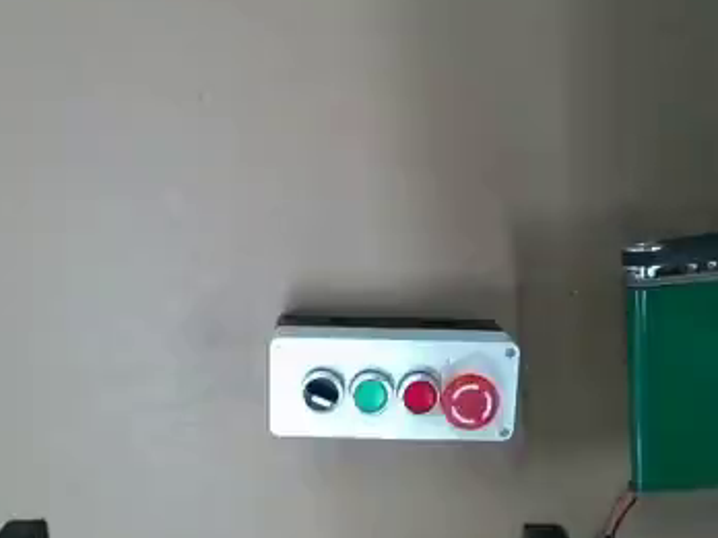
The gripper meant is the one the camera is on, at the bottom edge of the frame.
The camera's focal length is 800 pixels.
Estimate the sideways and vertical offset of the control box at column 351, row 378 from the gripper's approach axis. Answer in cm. 1.4 cm right, then 6.7 cm down
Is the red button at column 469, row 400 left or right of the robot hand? Right
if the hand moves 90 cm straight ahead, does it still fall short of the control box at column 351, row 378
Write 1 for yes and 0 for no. 0
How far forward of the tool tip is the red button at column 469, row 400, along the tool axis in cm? Around 36.9 cm
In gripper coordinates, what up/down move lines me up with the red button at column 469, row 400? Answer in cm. 7.8 cm down
